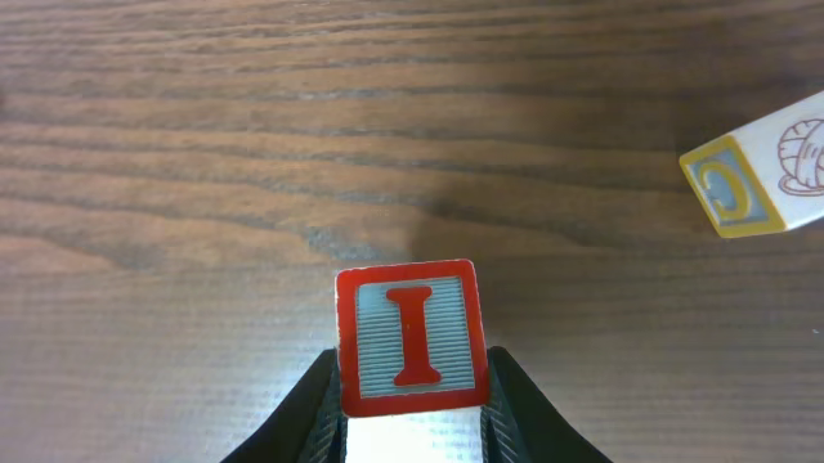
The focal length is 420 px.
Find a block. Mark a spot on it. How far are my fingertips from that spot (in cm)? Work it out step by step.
Where the fingertips would meet: pixel (407, 383), depth ≈ 9.5 cm
Block: pixel (410, 329), depth ≈ 8.7 cm
Forward = object depth - fingertip depth = 8.7 - 9.5 = -0.8 cm
Right of the fingertips ≈ 0.1 cm
Down from the fingertips ≈ -1.4 cm
Total distance = √(forward² + right² + down²) = √((-0.8)² + 0.1² + (-1.4)²) = 1.6 cm
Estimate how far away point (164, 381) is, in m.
0.157
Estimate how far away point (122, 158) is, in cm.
16.8
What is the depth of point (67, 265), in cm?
16.7
